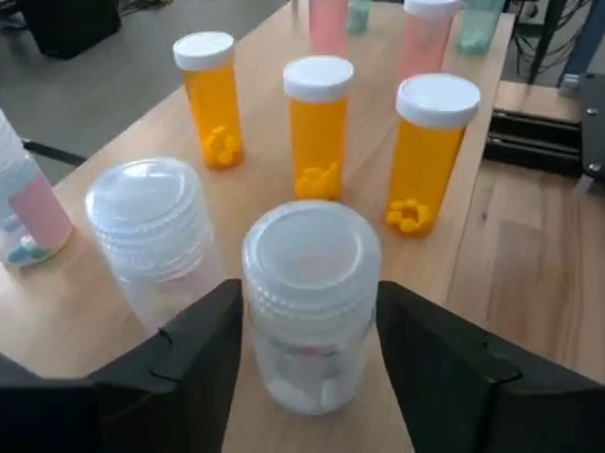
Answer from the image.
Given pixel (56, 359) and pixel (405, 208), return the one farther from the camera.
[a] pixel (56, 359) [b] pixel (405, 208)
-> b
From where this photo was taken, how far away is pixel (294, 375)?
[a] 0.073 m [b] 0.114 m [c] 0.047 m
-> b
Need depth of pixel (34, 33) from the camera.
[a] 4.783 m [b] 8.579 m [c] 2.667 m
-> c
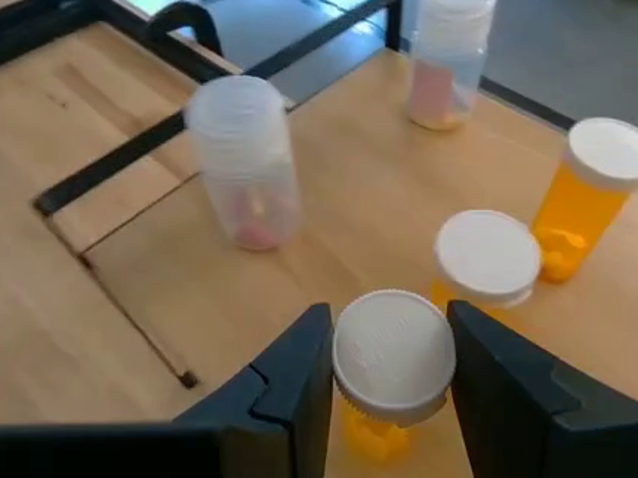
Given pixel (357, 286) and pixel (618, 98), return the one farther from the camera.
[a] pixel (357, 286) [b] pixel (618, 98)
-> b
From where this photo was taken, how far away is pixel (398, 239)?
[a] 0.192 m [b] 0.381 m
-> a
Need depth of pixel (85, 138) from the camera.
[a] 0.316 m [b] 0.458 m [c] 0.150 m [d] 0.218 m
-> b
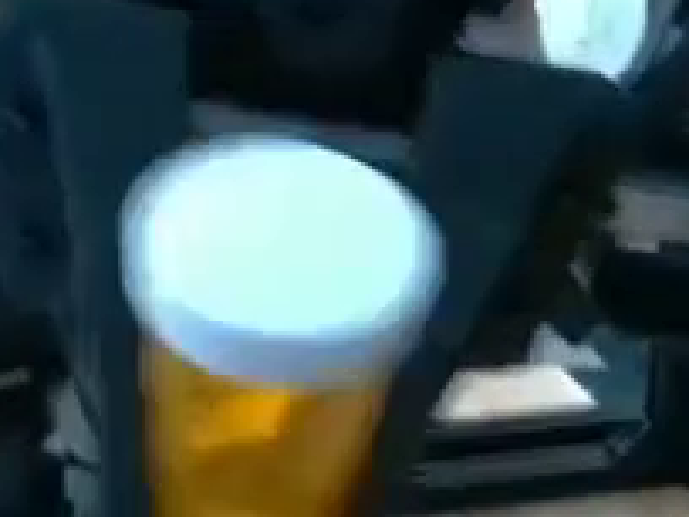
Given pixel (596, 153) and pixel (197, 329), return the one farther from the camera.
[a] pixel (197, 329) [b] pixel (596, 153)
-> b
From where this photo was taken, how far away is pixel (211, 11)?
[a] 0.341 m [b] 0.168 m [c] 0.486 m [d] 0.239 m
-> b
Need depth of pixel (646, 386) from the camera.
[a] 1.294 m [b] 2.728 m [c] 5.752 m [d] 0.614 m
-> d
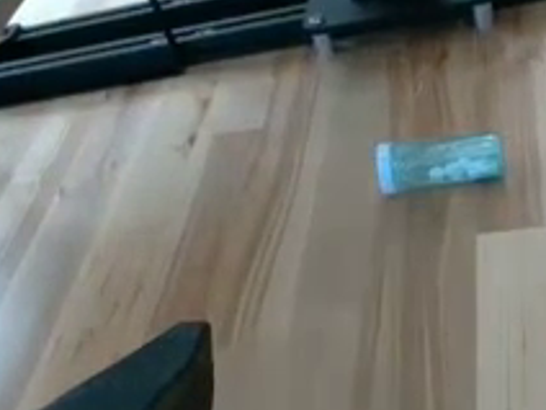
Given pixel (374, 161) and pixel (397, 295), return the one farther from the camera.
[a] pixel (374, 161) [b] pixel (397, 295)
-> a
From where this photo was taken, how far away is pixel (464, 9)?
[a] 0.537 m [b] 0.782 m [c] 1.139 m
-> a
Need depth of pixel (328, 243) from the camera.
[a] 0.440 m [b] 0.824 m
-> a
